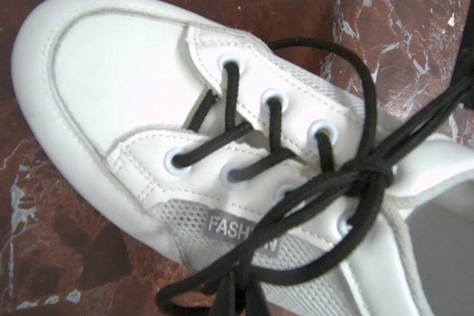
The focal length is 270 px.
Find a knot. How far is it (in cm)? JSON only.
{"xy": [368, 165], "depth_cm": 7.7}
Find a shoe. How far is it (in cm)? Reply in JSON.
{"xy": [126, 77], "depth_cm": 9.7}
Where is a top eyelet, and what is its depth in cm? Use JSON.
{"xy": [322, 126], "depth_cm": 9.0}
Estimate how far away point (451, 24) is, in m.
0.177
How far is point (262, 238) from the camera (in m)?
0.083
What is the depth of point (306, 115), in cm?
9.1
